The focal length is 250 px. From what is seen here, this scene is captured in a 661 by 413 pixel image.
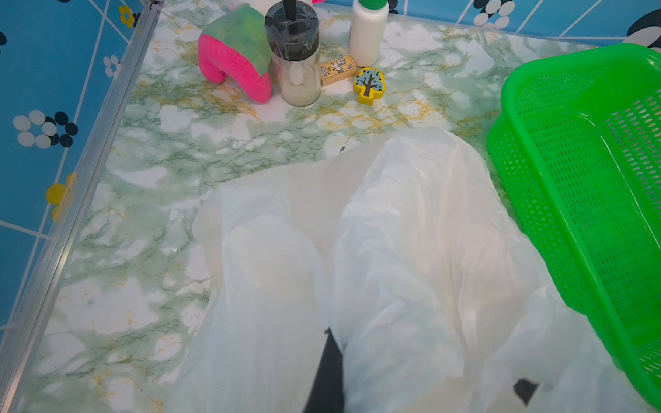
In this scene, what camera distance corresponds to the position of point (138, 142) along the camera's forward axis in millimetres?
355

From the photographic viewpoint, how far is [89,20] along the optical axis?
0.375 m

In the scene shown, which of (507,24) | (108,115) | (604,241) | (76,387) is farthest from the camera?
(507,24)

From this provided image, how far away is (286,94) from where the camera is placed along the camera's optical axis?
0.357 meters

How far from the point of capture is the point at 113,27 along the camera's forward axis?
16.26 inches

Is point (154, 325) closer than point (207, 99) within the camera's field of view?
Yes

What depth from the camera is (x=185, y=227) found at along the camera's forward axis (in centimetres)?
33.0

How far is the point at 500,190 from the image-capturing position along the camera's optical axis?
361mm

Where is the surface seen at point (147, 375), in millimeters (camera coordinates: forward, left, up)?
(289, 204, -176)

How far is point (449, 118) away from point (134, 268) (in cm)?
48.2

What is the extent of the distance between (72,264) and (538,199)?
572mm

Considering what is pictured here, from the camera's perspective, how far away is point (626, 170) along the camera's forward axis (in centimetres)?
36.8

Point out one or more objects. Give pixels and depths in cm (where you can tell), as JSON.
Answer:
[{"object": "bottle", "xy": [367, 31], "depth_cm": 34.2}, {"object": "plush", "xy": [237, 55], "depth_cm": 31.5}, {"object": "jar", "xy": [296, 55], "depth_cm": 29.0}, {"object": "bag", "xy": [412, 239]}]

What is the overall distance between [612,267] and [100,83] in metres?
0.817

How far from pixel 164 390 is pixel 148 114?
0.337 metres

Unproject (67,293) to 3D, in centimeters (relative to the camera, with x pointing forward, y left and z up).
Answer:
(30.6, 30.9, -9.5)

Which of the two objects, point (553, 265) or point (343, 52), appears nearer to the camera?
point (553, 265)

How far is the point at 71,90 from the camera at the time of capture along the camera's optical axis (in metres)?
0.367
